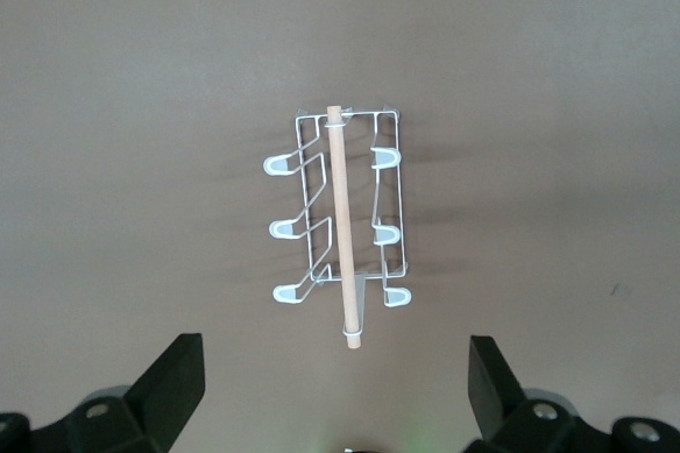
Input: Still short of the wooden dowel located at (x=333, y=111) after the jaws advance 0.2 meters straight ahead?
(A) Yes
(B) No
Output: (A) Yes
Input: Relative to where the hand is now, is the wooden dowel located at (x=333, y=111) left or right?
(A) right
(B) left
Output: (B) left
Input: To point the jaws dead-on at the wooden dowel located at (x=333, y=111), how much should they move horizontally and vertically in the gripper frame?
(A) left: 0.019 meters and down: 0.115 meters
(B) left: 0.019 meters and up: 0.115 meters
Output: (B) left: 0.019 meters and up: 0.115 meters
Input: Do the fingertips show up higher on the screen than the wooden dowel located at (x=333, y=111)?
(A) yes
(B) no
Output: (B) no
